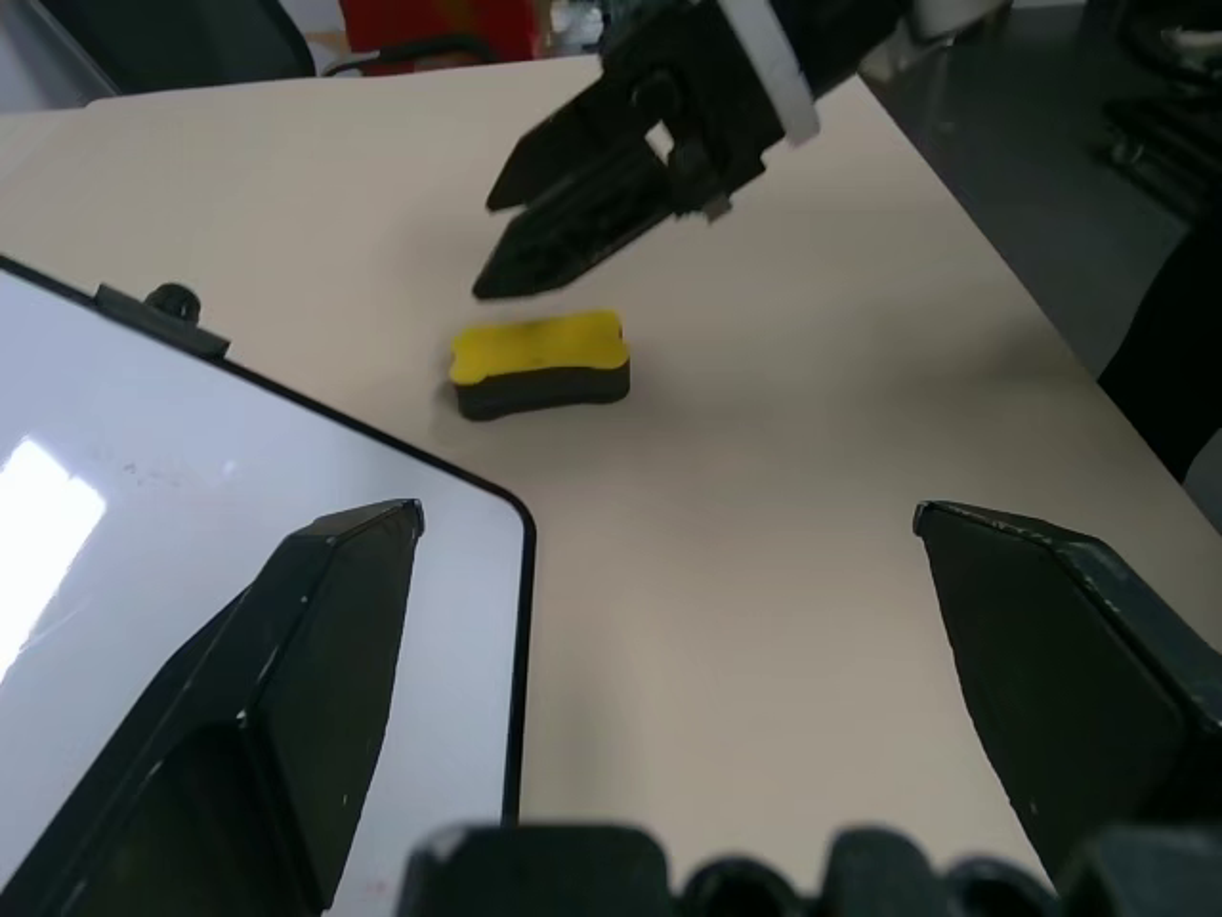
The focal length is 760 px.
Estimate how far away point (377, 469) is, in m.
0.23
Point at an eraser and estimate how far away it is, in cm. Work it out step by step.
Pixel: (539, 365)
Endpoints: (449, 378), (626, 351)
Size in pixels = √((626 − 449)² + (378 − 351)²) = 179 px
Physical size ≈ 6.7 cm
Distance = focal length × physical size / size in pixels = 760 × 6.7 / 179 = 28.4 cm
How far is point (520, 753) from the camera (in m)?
0.19
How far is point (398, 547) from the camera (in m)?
0.09
